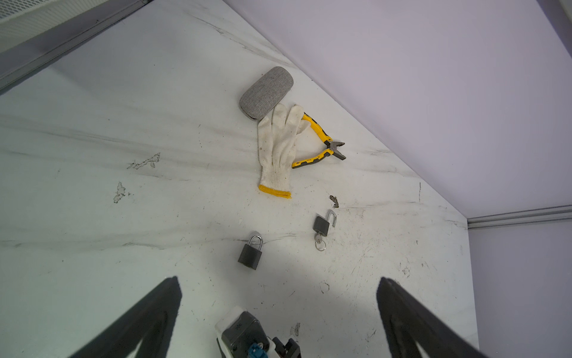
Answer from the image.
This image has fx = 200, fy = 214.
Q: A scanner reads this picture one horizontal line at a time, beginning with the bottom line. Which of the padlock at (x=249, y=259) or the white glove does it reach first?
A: the padlock
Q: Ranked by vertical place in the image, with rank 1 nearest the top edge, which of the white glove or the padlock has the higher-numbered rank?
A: the padlock
